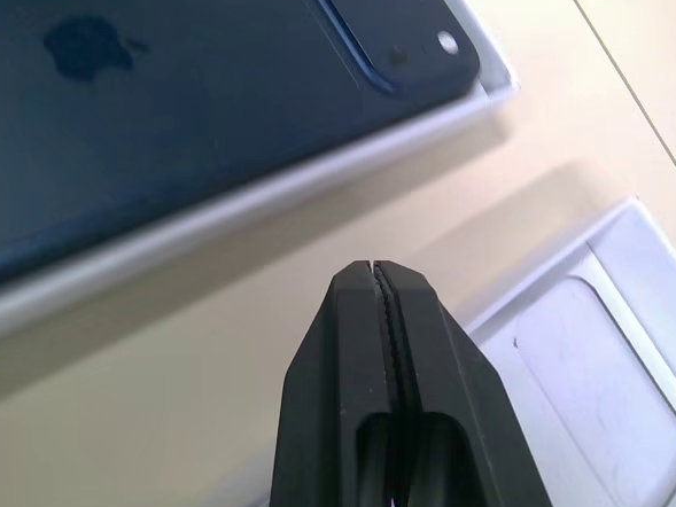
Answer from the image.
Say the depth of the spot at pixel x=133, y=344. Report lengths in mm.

about 113 millimetres

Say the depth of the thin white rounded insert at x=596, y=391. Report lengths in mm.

about 165 millimetres

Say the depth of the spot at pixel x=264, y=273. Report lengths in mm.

about 126 millimetres

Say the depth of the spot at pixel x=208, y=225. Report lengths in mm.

about 113 millimetres

